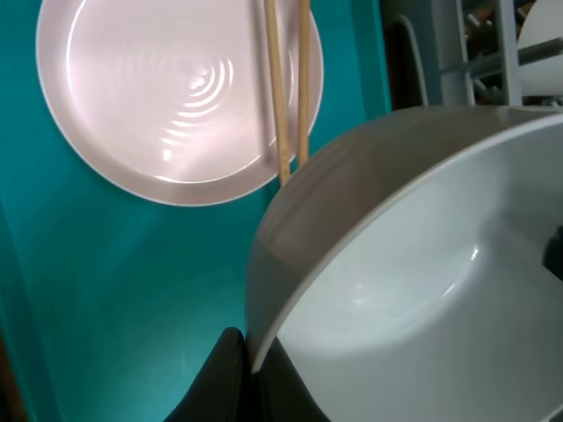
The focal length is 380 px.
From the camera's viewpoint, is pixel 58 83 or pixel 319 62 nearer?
pixel 58 83

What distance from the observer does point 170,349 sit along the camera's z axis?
0.28m

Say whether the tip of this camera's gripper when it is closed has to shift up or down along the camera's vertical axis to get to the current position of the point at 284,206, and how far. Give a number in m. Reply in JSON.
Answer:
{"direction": "up", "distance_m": 0.035}

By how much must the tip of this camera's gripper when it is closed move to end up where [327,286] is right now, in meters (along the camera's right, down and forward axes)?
(0.024, -0.009, 0.033)

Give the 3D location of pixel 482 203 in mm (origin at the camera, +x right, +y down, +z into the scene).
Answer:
(65, -2, 129)

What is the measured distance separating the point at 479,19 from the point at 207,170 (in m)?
0.26

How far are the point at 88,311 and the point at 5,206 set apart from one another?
8.8 cm

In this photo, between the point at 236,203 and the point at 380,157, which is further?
the point at 236,203

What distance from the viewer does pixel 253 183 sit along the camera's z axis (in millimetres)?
267

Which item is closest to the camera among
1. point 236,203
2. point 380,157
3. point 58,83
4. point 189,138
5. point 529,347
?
point 380,157

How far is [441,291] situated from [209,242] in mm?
175

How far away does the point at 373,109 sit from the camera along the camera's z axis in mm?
312

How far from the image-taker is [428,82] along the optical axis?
0.944 ft

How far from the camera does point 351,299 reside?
0.13 meters

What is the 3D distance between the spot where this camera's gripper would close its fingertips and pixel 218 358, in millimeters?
21

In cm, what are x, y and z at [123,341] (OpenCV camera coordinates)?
(-11.3, 9.4, 26.4)

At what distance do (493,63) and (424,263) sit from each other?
6.90 inches

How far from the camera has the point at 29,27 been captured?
0.23 metres

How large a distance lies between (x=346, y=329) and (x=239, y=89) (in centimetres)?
19.3

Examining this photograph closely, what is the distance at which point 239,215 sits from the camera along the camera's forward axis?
28.5 cm

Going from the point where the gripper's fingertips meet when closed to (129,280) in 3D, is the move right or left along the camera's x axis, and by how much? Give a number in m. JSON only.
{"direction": "left", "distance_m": 0.099}

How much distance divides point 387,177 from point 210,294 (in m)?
0.23

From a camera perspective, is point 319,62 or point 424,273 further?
point 319,62

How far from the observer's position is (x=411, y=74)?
0.30m

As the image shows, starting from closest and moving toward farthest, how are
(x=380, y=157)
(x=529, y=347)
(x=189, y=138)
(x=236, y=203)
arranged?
(x=380, y=157)
(x=529, y=347)
(x=189, y=138)
(x=236, y=203)

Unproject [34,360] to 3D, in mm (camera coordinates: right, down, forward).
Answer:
(-164, 99, 238)

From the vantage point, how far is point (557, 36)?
281mm
